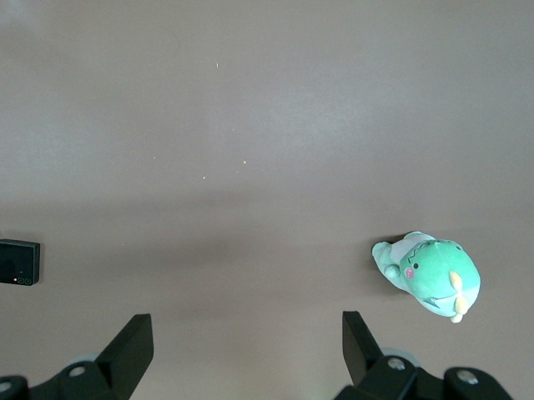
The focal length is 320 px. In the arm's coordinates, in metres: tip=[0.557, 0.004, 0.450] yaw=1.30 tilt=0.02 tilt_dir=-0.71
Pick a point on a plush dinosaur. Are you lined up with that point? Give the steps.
Plush dinosaur: pixel (432, 268)
Spot straight below the gripper: (263, 200)
Error right in the picture ~ 0.239 m
Error up in the picture ~ -0.075 m
Picture right, in the arm's axes = (cos(yaw), sin(yaw)) = (cos(1.30), sin(1.30)) = (0.267, 0.964)
Picture up, in the arm's axes = (-sin(yaw), cos(yaw)) = (-0.964, 0.267)
Move = error right * picture right + error up * picture up = 0.239 * (0.267, 0.964) + (-0.075) * (-0.964, 0.267) = (0.136, 0.210) m
New position = tip + move = (0.557, 0.004) + (0.136, 0.210) = (0.693, 0.214) m
Distance to move = sqrt(0.136**2 + 0.210**2) = 0.250 m
Lined up (within 0.02 m)? 0.250 >= 0.02, so no
